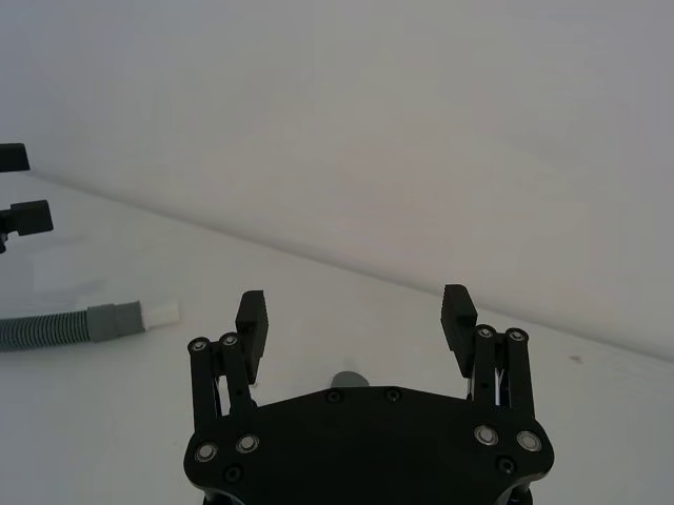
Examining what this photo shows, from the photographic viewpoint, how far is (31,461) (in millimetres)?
234

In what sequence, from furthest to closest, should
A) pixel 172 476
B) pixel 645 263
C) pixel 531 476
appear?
pixel 645 263
pixel 172 476
pixel 531 476

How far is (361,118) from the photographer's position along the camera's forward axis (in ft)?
1.162

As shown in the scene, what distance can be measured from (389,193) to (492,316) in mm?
151

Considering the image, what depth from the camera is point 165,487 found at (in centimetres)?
23.1

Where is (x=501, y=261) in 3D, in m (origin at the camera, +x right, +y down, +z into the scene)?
(0.148, 0.008, 0.376)

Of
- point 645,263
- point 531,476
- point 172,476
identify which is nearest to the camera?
point 531,476

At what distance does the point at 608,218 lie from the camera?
1.073 ft

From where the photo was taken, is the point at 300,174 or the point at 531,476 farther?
the point at 300,174

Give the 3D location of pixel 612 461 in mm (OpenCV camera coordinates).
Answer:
(184, 141, 277)

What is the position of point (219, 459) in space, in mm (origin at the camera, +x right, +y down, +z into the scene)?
(-29, 50, 100)

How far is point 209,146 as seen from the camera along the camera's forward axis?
42.5 centimetres

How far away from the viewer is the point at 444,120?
0.331 meters

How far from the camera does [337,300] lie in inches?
14.65

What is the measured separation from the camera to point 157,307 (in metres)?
0.321

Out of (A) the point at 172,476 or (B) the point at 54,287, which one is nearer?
(A) the point at 172,476

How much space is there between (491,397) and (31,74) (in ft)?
1.820

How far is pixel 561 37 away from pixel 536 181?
104 mm

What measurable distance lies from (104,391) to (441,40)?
34.2 centimetres

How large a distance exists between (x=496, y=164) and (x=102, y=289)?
13.55 inches

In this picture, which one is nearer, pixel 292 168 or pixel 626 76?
pixel 626 76

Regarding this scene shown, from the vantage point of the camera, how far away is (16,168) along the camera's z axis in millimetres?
271

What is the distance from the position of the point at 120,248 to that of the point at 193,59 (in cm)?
19.2
